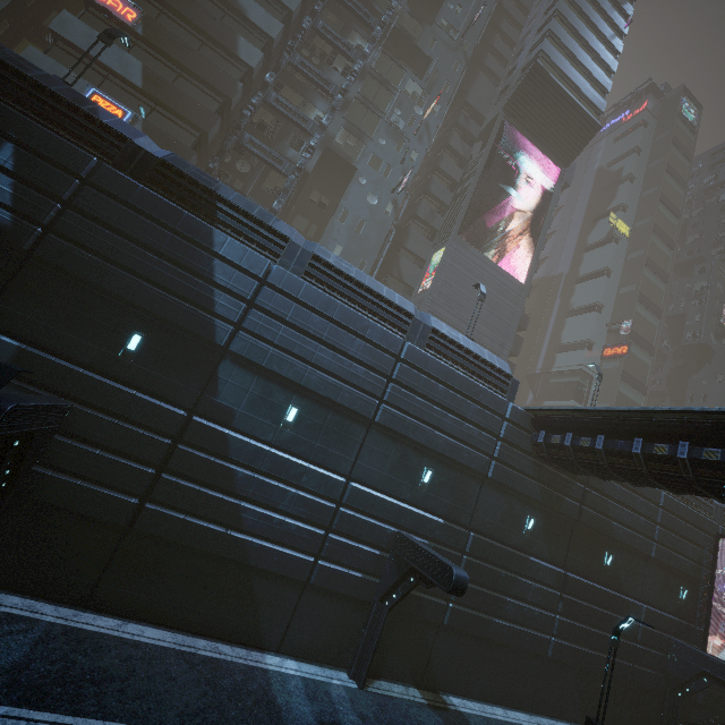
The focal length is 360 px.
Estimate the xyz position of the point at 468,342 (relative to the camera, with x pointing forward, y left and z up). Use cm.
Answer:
(1725, -504, 94)

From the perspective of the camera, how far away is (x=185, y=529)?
36.7 feet

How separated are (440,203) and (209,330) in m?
29.7

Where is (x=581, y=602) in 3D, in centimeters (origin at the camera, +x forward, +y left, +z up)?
(1720, -1040, -1137)

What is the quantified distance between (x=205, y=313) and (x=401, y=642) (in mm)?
14072

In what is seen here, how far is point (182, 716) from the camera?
8.16m

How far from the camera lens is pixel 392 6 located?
33.0 m

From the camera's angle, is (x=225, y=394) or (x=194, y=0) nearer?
(x=225, y=394)

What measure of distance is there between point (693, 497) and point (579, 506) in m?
11.3

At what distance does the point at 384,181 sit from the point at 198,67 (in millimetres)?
14762

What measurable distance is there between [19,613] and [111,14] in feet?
96.1

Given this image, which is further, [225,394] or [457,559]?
[457,559]

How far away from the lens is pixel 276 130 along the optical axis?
2739cm

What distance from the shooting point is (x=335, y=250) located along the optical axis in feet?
92.3

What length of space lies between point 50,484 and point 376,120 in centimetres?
3341

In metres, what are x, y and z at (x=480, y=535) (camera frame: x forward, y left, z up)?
(15.87, -5.18, -7.56)

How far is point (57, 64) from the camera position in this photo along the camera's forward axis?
19.5m

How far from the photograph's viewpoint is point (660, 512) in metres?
20.2

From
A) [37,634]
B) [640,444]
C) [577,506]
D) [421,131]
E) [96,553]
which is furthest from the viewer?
[421,131]

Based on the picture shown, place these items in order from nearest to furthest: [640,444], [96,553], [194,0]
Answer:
[96,553], [640,444], [194,0]

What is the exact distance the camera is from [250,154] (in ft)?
86.1

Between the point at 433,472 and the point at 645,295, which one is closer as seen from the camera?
the point at 433,472

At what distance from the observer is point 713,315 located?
178 ft
